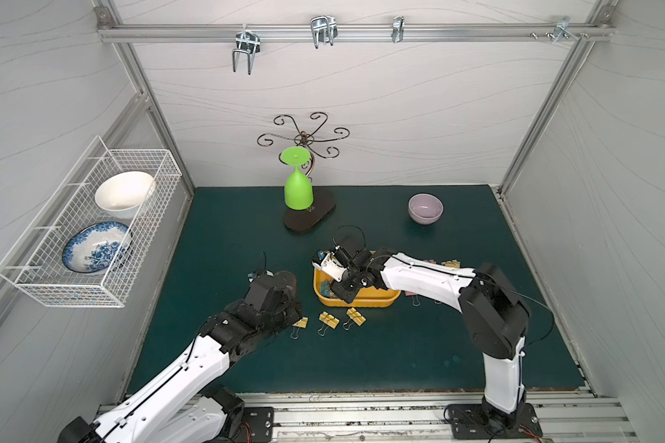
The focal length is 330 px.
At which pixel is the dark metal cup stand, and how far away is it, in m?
(285, 135), 0.939 m
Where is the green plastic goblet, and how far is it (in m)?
(299, 191), 0.914 m
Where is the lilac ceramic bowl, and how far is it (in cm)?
(425, 209), 114.6 cm
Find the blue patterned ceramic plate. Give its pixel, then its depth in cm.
(100, 243), 66.6 cm
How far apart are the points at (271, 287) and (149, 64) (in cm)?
73.4
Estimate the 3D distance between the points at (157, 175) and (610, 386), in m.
1.18
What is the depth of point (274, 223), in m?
1.14
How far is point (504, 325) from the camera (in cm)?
51.3
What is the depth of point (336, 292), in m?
0.82
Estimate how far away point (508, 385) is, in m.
0.59
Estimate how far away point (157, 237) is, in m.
0.71
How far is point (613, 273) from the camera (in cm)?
79.5
